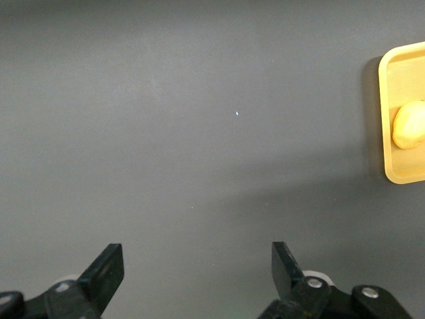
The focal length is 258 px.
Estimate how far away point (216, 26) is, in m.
0.49
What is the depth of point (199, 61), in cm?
50.1
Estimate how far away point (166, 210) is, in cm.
56.3
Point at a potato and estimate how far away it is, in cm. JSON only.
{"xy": [409, 126], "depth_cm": 47.8}
